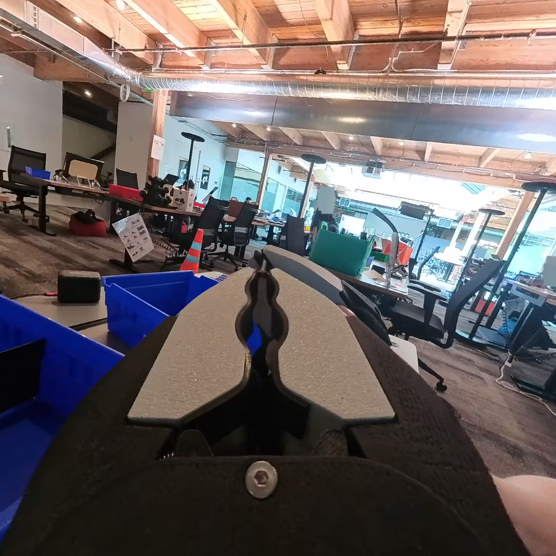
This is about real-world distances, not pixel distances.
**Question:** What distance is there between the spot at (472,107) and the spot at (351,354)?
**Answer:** About 15.8 feet.

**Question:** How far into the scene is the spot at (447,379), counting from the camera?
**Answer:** About 7.7 feet.

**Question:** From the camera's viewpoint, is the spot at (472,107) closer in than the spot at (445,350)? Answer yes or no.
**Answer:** No.

